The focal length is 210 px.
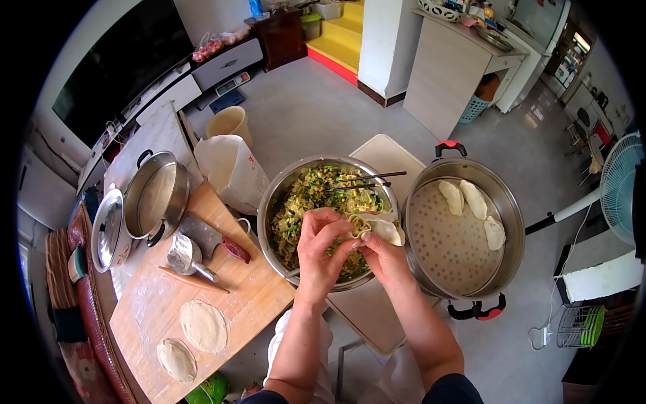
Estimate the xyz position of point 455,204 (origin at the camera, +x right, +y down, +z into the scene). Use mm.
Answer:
(303, -18, 458)

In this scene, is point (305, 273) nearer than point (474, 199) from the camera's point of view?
Yes

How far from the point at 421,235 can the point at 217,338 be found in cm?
61.5

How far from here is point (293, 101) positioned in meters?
1.381

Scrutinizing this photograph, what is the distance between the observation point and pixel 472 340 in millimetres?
804

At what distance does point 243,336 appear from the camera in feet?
1.414

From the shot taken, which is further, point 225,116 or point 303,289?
point 225,116

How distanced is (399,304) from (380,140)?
513 millimetres

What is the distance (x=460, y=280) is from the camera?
1.382ft

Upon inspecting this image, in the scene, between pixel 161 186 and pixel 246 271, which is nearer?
pixel 246 271

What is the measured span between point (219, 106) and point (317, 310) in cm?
172.7

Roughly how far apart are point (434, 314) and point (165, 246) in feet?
2.591

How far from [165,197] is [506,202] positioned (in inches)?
43.60

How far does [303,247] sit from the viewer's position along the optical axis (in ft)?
0.972

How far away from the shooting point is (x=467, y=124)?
48.36 inches

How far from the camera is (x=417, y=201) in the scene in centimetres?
50.4

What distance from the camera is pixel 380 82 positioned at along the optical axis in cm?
114.3

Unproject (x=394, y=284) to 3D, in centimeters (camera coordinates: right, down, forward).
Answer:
(10.2, 12.5, 32.9)

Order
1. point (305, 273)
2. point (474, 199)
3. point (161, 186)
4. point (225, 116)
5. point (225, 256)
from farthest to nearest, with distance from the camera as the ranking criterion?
point (225, 116), point (161, 186), point (225, 256), point (474, 199), point (305, 273)

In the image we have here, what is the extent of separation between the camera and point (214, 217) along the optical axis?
55.4 centimetres

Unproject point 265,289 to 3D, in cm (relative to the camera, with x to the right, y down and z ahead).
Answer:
(-17.6, 19.8, 47.7)

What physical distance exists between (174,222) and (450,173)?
2.863 feet

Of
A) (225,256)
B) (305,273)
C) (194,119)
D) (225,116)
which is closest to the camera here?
(305,273)
